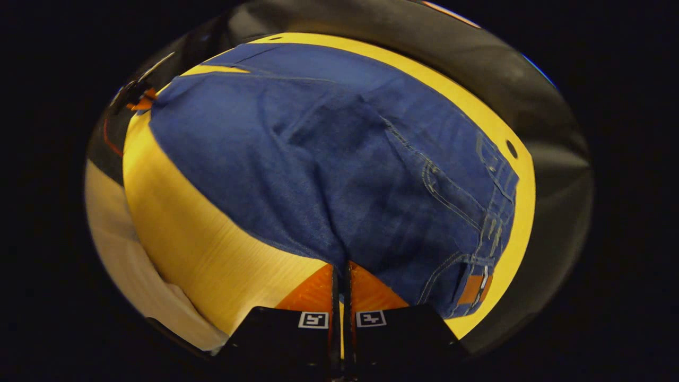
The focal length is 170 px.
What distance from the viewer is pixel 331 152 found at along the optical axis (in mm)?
165

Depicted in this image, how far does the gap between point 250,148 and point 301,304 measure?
0.164 metres

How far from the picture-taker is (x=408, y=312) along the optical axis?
0.064 metres

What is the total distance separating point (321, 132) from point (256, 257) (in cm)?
15.0

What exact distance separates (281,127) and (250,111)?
5.2cm

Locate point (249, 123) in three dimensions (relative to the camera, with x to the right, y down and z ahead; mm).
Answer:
(-102, -91, 156)

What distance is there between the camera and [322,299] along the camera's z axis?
0.085m

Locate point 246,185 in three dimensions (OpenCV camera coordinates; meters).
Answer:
(-0.091, -0.010, 0.149)

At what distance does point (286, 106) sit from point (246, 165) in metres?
0.087

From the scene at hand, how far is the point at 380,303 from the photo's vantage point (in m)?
0.080

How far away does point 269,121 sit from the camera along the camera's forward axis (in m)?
0.160

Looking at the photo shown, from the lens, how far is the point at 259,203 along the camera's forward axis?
0.481 feet

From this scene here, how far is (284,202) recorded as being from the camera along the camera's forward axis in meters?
0.149

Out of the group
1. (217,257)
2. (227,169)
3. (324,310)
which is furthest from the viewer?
(227,169)

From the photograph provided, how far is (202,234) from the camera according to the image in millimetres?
124

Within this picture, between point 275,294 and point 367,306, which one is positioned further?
point 275,294

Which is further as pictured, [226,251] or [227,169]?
[227,169]
